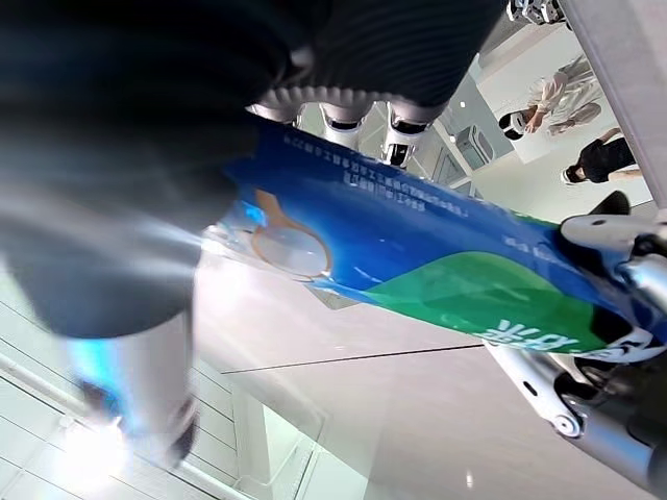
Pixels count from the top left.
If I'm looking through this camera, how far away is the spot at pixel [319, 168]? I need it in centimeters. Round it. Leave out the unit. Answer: 10
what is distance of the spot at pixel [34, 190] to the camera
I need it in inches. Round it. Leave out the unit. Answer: 2
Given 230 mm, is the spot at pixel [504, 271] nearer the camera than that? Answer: yes
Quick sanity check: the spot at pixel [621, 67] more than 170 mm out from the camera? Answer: yes
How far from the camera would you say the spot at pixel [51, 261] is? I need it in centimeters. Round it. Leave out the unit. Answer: 6
